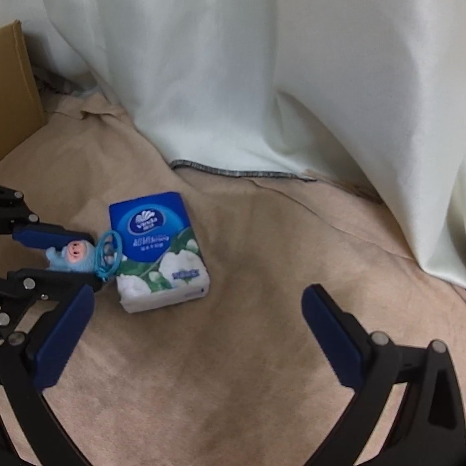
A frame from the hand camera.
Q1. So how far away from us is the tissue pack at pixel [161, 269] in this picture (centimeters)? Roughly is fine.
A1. Looks like 13 cm.

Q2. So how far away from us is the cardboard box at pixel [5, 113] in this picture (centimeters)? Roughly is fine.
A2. Looks like 23 cm.

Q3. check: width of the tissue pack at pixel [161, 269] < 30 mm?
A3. no

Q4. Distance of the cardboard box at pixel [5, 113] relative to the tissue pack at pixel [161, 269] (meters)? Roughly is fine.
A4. Close to 0.29 m.

